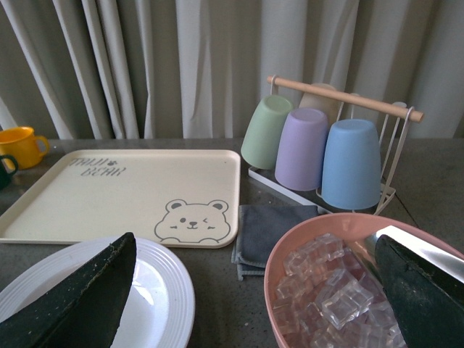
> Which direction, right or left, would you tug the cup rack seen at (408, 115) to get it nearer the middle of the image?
Left
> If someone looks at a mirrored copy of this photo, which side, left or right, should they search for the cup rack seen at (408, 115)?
Left
